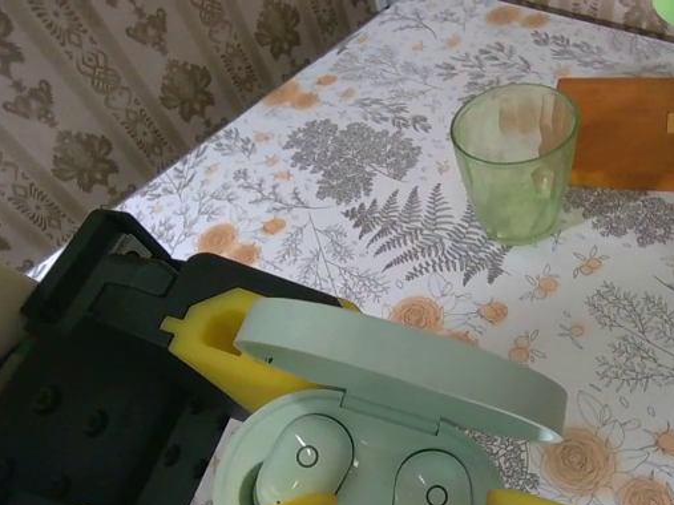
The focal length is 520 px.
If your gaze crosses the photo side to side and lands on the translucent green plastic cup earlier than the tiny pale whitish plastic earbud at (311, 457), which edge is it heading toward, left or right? Left
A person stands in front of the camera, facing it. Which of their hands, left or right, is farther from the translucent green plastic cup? Right
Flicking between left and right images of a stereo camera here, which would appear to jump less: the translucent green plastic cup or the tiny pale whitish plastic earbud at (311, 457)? The translucent green plastic cup
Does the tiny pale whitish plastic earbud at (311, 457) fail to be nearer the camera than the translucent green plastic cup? No
